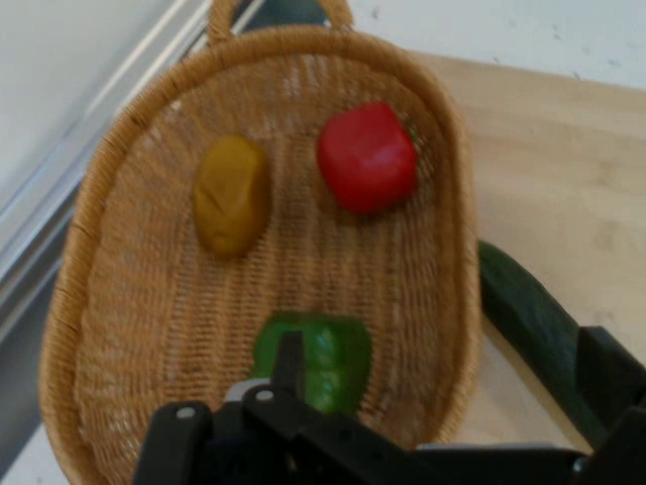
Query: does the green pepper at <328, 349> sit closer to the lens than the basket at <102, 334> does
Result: Yes
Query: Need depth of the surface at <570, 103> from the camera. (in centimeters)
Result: 47.5 centimeters
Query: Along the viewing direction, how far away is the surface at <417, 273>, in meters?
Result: 0.415 meters
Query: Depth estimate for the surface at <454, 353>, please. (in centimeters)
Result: 35.8 centimeters
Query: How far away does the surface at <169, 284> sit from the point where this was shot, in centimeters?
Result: 45.0 centimeters
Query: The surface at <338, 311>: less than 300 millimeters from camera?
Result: No
